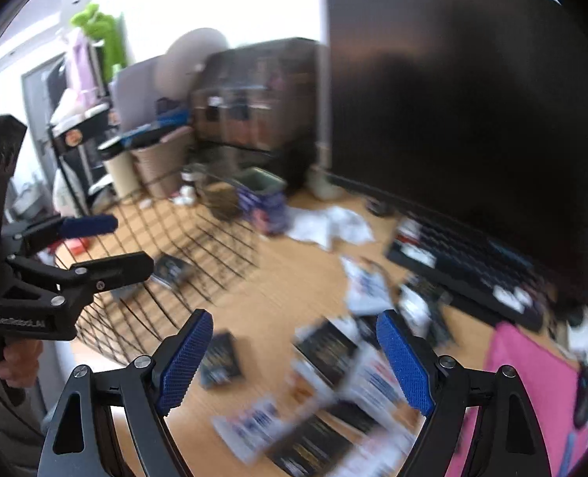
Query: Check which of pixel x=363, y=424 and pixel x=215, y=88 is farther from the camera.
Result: Pixel x=215, y=88.
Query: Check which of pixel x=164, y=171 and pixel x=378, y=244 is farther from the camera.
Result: Pixel x=164, y=171.
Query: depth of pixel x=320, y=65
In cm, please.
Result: 38.0 cm.
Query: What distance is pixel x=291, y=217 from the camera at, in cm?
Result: 41.6 cm.
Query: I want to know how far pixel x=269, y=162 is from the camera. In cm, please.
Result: 40.5 cm.
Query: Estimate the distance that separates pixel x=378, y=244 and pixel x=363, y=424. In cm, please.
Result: 27.4 cm.
